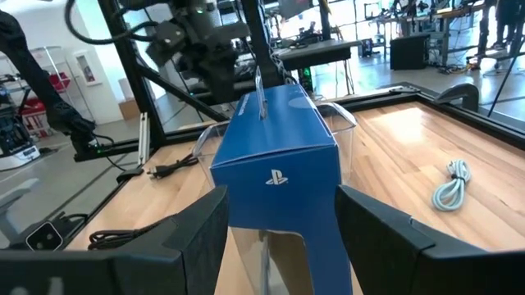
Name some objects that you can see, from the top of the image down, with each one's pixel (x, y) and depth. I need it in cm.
- black computer case: [412, 52]; 414.3 cm
- cardboard box: [129, 109]; 472.5 cm
- blue PlayStation box: [276, 157]; 12.8 cm
- black power cord: [158, 171]; 56.8 cm
- white coiled cable: [449, 196]; 33.1 cm
- black power cord: [102, 239]; 37.3 cm
- clear plastic container: [275, 263]; 16.3 cm

